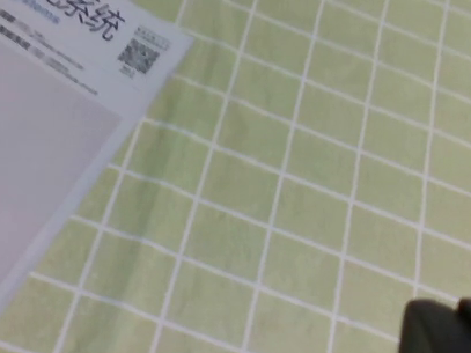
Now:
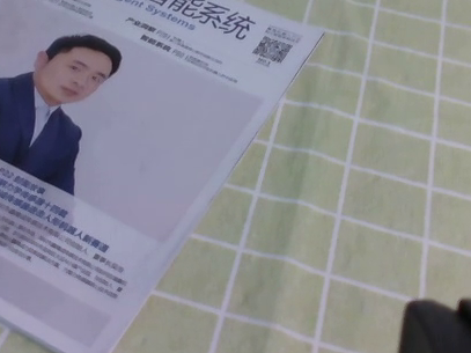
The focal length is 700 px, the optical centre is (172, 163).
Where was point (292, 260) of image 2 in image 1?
[128, 306]
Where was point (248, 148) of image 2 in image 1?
[100, 174]
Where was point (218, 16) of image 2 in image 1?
[86, 8]
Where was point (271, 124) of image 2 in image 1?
[127, 147]
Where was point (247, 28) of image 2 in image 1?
[115, 26]
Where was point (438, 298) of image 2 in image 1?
[258, 347]
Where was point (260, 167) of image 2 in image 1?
[110, 197]
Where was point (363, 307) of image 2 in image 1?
out of view
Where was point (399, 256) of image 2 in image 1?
[231, 302]
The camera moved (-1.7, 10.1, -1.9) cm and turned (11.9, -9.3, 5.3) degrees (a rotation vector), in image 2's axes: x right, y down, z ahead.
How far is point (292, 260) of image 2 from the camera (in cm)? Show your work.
In image 1: (128, 306)
Lens distortion: small
With the camera's turn undone = (128, 306) rotated by (-11.9, 9.3, -5.3) degrees = (265, 466)
Disparity in y = 466 - 260 = 206 px
Pixels from centre = 466 - 163 = 303 px
Depth = (focal length × move down - pixels from centre × move ahead) / disparity = (700 × 10.1 - 303 × (-1.9)) / 206 = (7070 - (-575.7)) / 206 = 7645.7 / 206 = 37.1 cm
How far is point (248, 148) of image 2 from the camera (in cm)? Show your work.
In image 1: (100, 174)
Lens distortion: small
With the camera's turn undone = (100, 174) rotated by (-11.9, 9.3, -5.3) degrees = (222, 323)
Disparity in y = 323 - 148 = 175 px
Pixels from centre = 323 - 163 = 160 px
Depth = (focal length × move down - pixels from centre × move ahead) / disparity = (700 × 10.1 - 160 × (-1.9)) / 175 = (7070 - (-304)) / 175 = 7374 / 175 = 42.1 cm
